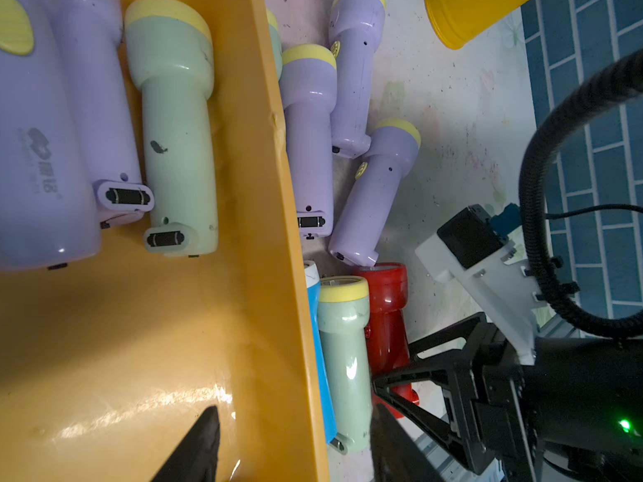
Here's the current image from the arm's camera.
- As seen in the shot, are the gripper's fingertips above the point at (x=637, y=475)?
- yes
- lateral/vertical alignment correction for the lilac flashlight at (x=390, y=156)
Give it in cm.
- 7.9 centimetres right, 4.9 centimetres up
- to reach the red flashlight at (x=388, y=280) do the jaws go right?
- yes
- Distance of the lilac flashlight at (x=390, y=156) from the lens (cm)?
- roughly 23.0 centimetres
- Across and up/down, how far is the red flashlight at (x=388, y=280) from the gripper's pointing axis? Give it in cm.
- 7.3 centimetres right, 3.1 centimetres down
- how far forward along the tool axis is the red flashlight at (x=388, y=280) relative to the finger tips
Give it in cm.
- roughly 12.3 centimetres
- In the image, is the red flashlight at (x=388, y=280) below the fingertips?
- no
